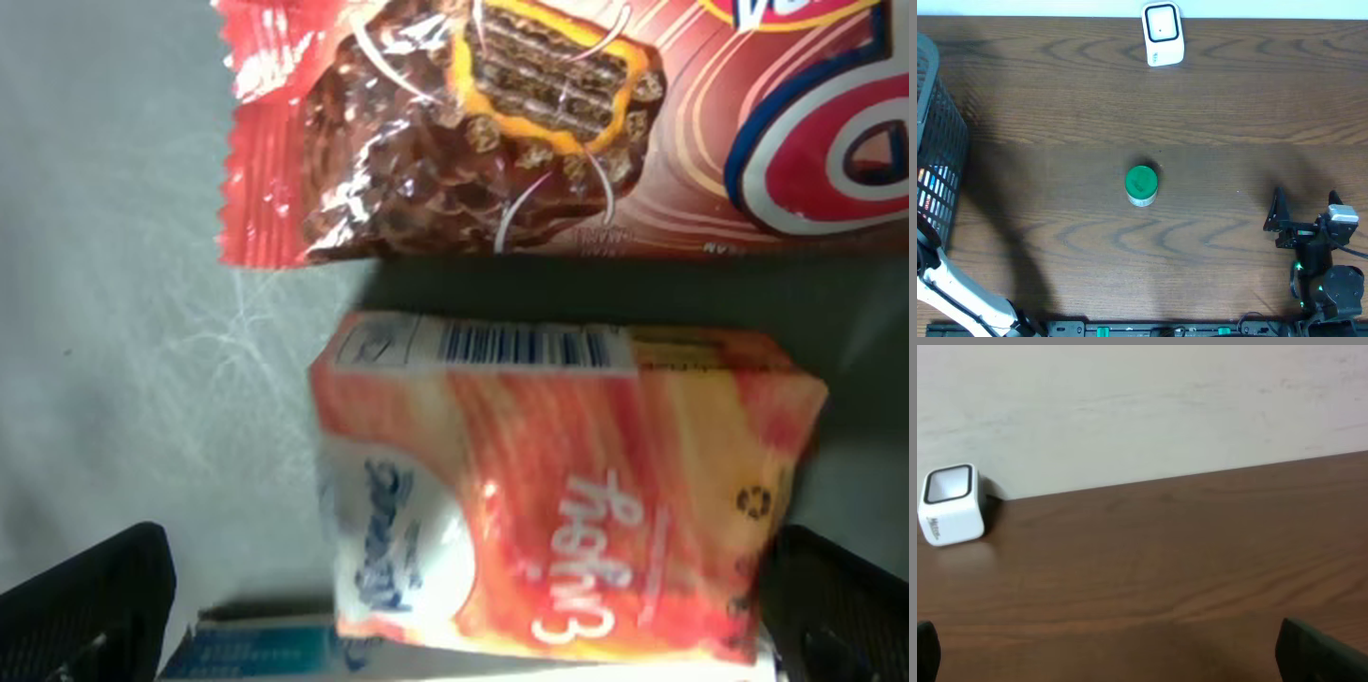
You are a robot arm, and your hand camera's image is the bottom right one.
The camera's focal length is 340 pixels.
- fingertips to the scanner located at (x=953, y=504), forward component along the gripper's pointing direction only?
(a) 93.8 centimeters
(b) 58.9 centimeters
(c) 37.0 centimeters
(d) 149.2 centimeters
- (c)
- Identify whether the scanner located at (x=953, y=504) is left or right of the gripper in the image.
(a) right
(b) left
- (b)
